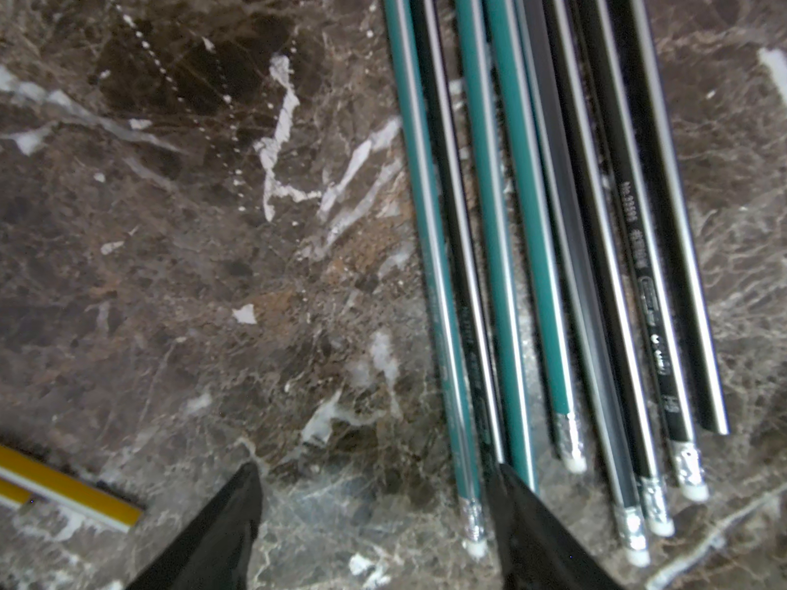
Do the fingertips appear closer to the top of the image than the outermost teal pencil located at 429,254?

nope

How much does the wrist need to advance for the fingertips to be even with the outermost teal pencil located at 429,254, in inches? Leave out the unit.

1.4

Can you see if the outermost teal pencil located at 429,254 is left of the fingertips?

nope

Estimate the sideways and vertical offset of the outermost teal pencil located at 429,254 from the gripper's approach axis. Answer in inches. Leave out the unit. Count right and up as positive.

0.7, 2.0

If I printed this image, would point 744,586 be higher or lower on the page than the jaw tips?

lower

